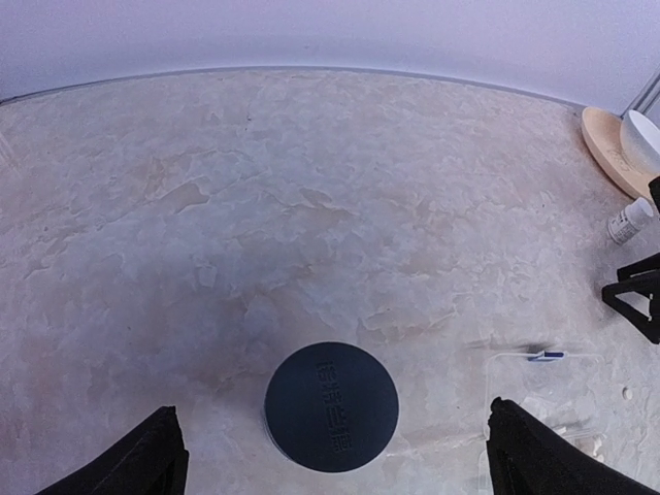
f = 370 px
The small white bottle at x=635, y=216 sits on which side of the fingers, left or right?
Right.
how far ahead of the gripper tips is the small white bottle at x=635, y=216 along its axis
About 9.3 inches.
